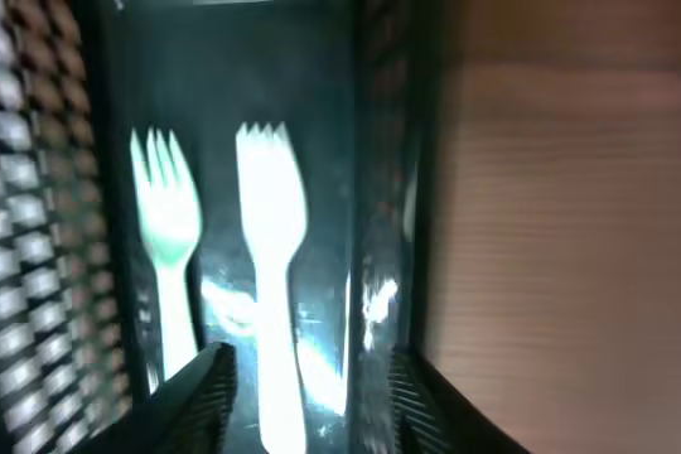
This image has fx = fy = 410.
Horizontal alignment with the fork handle @ (281, 426) requires moving which way, left or right?
A) right B) left
B
